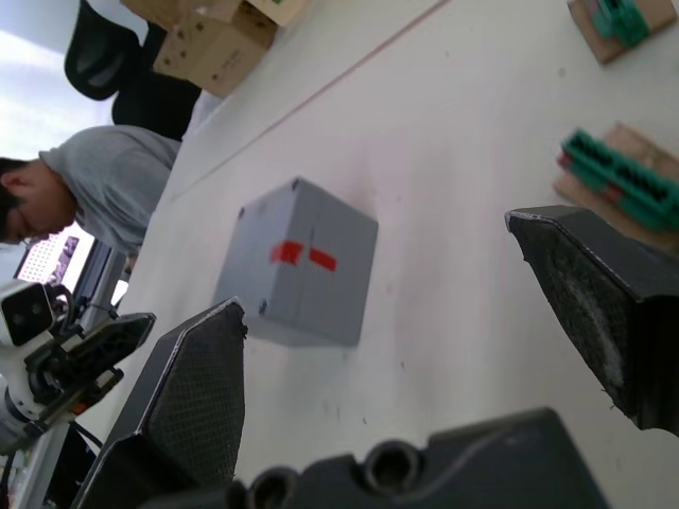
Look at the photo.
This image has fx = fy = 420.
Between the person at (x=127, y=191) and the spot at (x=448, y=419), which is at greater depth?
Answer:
The person at (x=127, y=191) is the farther one.
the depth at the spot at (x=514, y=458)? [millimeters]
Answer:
The camera is 47 mm from the spot at (x=514, y=458).
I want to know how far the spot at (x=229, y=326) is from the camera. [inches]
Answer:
3.8 in or so.
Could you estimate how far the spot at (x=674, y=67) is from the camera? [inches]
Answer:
5.8 in from the camera.
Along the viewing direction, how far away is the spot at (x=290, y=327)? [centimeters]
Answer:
Maybe 18.8 cm.
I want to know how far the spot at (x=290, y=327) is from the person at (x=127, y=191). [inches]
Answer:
About 34.4 in apart.
